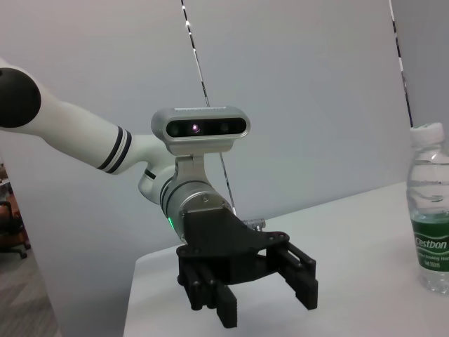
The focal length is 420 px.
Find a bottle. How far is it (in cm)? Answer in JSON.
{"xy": [431, 210], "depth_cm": 43.4}
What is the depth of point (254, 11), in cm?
81.2
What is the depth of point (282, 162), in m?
0.868
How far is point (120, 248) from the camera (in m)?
0.840
